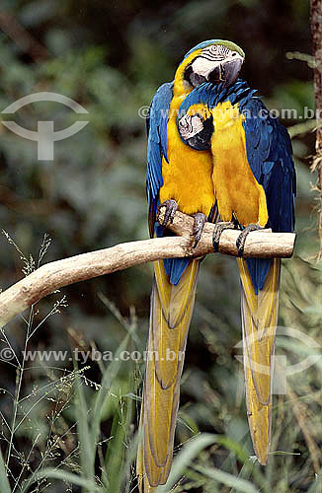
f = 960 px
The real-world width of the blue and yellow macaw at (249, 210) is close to 0.14m.
